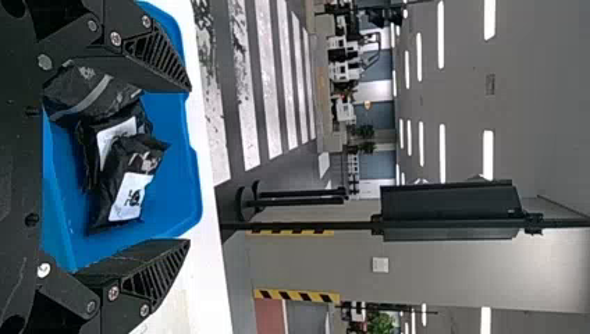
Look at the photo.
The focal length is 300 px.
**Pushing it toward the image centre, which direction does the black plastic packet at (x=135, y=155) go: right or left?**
right

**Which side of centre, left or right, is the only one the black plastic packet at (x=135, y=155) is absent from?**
right

